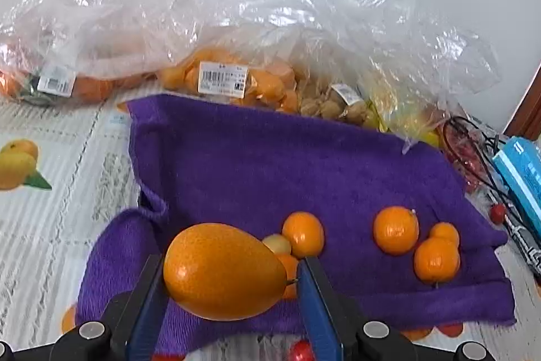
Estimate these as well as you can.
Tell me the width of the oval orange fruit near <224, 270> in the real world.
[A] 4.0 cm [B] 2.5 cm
A
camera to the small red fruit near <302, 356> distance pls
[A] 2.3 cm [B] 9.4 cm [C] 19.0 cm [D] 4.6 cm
C
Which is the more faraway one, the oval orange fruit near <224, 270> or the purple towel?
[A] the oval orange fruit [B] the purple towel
B
